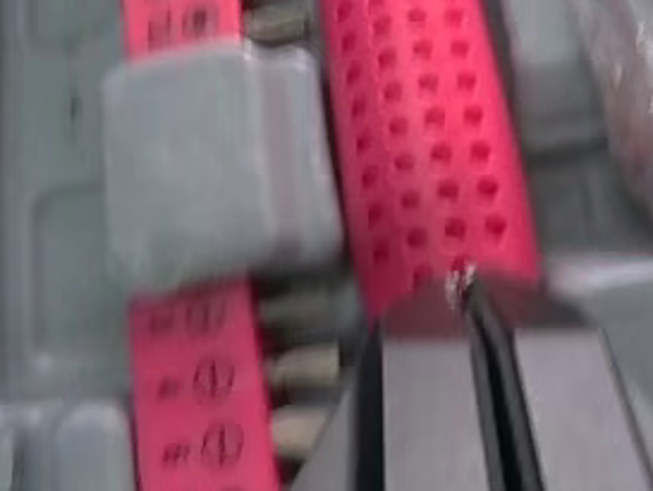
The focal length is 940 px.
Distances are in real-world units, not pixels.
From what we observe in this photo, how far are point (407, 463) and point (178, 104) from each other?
0.067 meters

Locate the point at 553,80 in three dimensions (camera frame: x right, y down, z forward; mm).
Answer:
(29, -21, 118)

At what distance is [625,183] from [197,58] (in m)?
0.056

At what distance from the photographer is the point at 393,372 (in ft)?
0.236

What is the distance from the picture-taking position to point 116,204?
11.7 centimetres

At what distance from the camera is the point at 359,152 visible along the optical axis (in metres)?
0.114

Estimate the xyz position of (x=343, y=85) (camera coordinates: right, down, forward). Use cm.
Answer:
(0.2, -2.0, 11.7)

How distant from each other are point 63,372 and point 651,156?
8.1 cm

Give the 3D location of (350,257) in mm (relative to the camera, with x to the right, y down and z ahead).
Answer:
(3, 2, 116)

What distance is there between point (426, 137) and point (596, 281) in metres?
0.025

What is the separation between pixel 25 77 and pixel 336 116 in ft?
0.174

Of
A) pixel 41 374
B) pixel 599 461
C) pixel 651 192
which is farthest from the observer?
pixel 41 374

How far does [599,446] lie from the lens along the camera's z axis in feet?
0.216

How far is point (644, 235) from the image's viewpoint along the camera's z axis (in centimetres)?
11.0

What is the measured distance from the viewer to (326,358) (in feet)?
0.371

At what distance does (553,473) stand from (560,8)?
74 millimetres

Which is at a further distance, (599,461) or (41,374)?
(41,374)

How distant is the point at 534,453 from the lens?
0.065 m

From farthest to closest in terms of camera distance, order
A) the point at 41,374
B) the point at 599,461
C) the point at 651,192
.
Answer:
1. the point at 41,374
2. the point at 651,192
3. the point at 599,461

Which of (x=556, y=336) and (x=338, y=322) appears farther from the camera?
(x=338, y=322)

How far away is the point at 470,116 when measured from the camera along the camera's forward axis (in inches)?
4.42

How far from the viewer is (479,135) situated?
11.0 centimetres

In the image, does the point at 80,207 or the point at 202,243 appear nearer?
the point at 202,243
